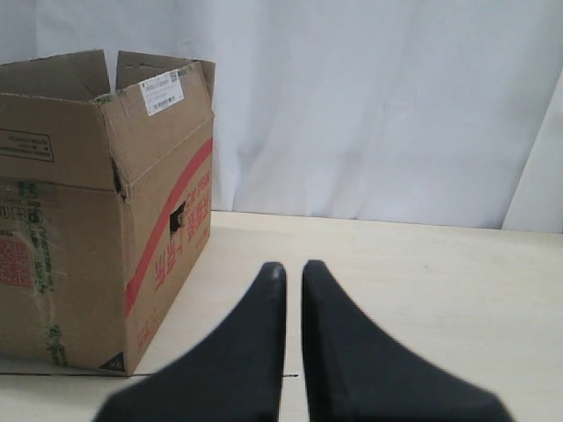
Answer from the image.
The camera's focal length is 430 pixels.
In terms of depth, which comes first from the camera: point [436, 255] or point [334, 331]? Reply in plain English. Out of point [436, 255] and point [334, 331], closest to the camera is point [334, 331].
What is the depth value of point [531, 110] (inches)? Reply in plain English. Point [531, 110] sits 24.5 inches from the camera.
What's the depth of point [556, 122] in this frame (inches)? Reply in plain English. The camera is separated from point [556, 122] by 24.7 inches.
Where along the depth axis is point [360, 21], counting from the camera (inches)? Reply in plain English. Point [360, 21] has a depth from the camera of 22.8 inches.
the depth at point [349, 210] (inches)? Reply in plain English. The picture puts point [349, 210] at a depth of 27.2 inches.
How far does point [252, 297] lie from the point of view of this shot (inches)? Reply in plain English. Point [252, 297] appears at a camera distance of 3.7 inches.
